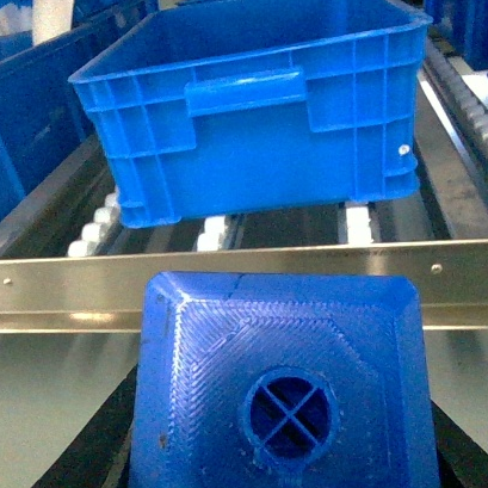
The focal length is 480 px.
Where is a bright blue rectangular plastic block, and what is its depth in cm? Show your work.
Location: (284, 407)
Opposite edges: (136, 403), (428, 403)
Span in the image = 428 - 136 = 292 px
Actual span ~ 4.1 cm
Distance = focal length * actual span / span in the image = 480 * 4.1 / 292 = 6.7 cm
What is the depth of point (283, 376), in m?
0.065
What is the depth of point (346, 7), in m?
0.753
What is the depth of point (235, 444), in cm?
6.5
